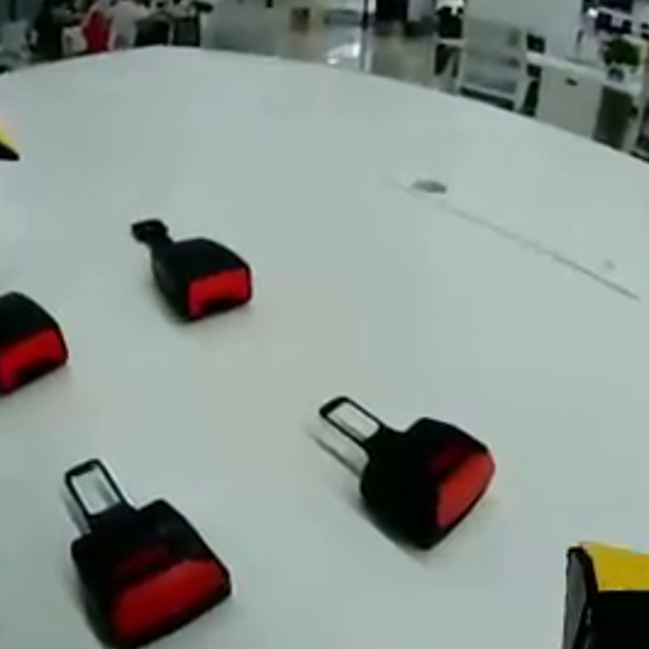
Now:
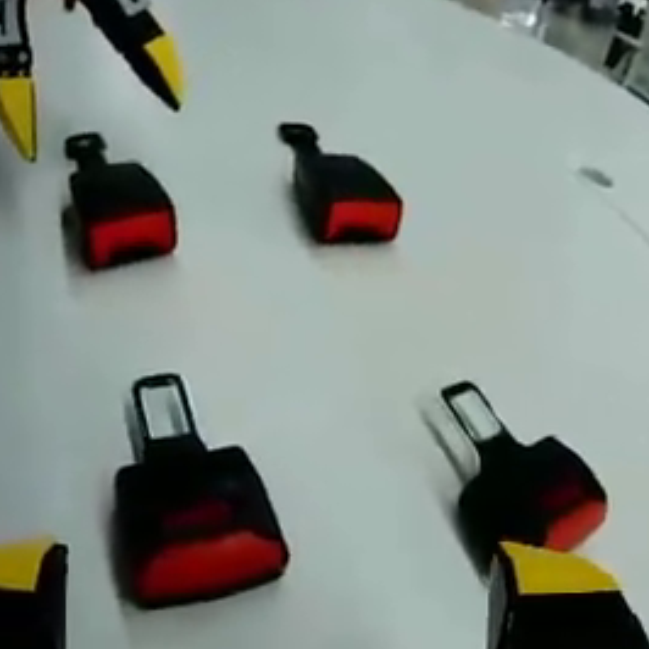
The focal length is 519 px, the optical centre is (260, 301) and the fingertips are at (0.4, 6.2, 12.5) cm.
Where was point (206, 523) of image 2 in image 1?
[150, 563]
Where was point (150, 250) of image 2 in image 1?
[47, 365]
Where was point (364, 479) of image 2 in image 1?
[274, 499]
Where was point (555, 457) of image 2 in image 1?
[431, 433]
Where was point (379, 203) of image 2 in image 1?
[230, 273]
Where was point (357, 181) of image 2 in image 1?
[207, 259]
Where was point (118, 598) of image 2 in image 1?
[101, 645]
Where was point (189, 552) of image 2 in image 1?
[144, 590]
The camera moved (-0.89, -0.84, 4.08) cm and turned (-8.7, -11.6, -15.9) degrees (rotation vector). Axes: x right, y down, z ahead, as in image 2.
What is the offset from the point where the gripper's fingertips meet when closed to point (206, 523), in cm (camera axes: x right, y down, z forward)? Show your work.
Same point in image 1: (150, 563)
Lens distortion: too large to triangulate
Depth ~ 14.9 cm
Right of the camera ~ -1.7 cm
Down from the camera ~ 6.8 cm
From the fingertips = (right, down, depth) - fingertips = (-1.7, 6.8, 14.9) - (0.4, 6.2, 12.5) = (-2.1, 0.6, 2.4) cm
If I closed now, would that point be between the fingertips? no
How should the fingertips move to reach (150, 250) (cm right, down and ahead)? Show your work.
Same point in image 1: (47, 365)
Lens distortion: too large to triangulate
Depth ~ 26.7 cm
Right of the camera ~ -5.8 cm
Down from the camera ~ -2.7 cm
From the fingertips = (right, down, depth) - fingertips = (-5.8, -2.7, 26.7) - (0.4, 6.2, 12.5) = (-6.2, -8.9, 14.2) cm
If I closed now, would that point be between the fingertips? no
